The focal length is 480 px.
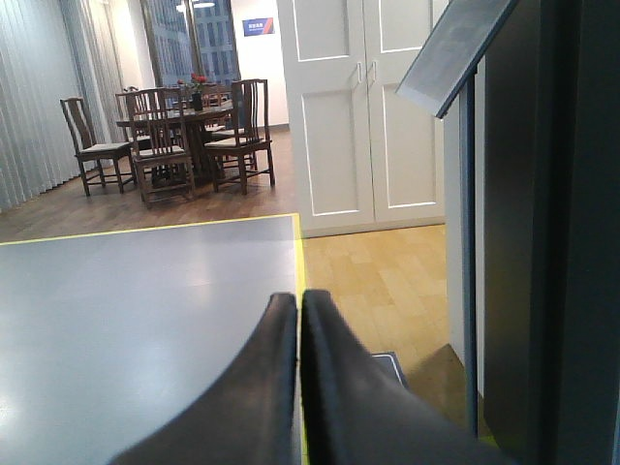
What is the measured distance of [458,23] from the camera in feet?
2.339

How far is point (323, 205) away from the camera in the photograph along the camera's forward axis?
2.818 metres

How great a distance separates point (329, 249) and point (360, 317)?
0.734 metres

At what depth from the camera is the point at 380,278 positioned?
7.182ft

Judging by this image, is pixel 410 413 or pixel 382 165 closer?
pixel 410 413

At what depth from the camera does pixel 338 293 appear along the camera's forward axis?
83.07 inches

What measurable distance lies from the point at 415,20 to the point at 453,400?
187.6 centimetres

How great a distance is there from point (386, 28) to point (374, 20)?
72 millimetres

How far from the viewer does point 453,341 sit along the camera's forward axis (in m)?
1.679

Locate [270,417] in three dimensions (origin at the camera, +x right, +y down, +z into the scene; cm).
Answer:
(-0.4, 2.9, 6.7)

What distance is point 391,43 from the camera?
98.45 inches

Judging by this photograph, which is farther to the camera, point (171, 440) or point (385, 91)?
point (385, 91)

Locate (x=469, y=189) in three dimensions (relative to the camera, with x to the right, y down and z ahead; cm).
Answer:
(28.1, -3.8, 79.3)

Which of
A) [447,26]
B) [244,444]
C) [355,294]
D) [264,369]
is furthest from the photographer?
[355,294]

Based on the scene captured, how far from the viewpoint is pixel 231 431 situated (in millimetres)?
63

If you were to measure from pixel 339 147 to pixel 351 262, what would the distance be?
67.4 cm

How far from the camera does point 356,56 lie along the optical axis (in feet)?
8.253

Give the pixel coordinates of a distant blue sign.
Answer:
(258,25)
